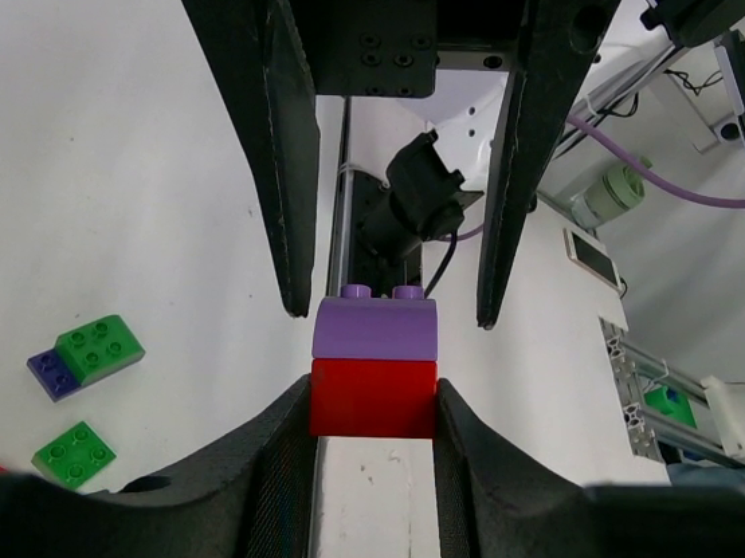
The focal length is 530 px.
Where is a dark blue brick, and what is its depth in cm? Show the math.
Location: (53, 376)
Opposite edges: (39, 355), (67, 394)
Span in pixels = sqrt((67 - 39)^2 + (394 - 355)^2) = 48 px
Physical span ≈ 3.2 cm
Depth = focal length * physical span / span in pixels = 530 * 3.2 / 48 = 35.3 cm
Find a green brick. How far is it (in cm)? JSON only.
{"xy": [104, 348], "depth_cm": 34.4}
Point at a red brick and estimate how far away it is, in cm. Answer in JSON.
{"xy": [372, 399], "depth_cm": 12.9}
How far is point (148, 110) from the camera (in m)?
0.49
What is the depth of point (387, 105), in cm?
75.6
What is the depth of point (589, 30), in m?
0.11
